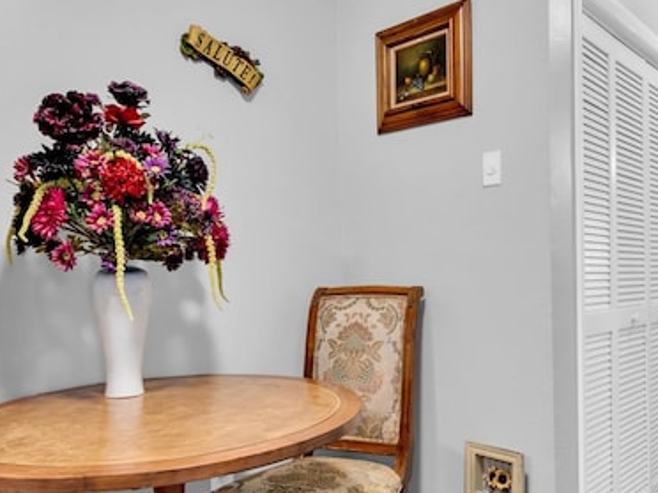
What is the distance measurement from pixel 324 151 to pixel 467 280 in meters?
0.85

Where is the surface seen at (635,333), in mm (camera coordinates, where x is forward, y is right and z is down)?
(2256, 1300, 366)

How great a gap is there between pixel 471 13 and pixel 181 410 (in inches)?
61.6

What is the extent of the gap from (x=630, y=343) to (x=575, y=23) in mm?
1273

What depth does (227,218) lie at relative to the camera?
6.74ft

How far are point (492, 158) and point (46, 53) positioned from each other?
4.41ft

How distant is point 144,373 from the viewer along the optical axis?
72.7 inches

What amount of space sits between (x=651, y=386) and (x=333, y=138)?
1780mm

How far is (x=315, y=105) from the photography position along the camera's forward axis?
2376 millimetres

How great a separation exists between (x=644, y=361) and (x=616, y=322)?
0.38 metres

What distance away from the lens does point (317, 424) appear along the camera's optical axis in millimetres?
1124

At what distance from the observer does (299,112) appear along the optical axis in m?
2.31

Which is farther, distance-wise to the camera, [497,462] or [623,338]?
[623,338]

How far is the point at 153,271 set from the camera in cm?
190

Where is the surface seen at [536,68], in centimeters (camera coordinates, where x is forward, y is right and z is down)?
(175, 65, -56)

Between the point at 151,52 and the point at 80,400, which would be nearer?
the point at 80,400

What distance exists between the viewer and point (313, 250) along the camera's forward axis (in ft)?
7.63

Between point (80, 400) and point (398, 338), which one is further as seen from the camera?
point (398, 338)

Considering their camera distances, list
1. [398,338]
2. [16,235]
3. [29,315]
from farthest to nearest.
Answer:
[398,338]
[29,315]
[16,235]

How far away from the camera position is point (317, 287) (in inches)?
91.5

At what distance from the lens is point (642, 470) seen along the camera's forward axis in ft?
7.47

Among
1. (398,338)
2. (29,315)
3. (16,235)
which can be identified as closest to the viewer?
(16,235)

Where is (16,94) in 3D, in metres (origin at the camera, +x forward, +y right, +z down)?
(1.67, -0.82, -0.40)
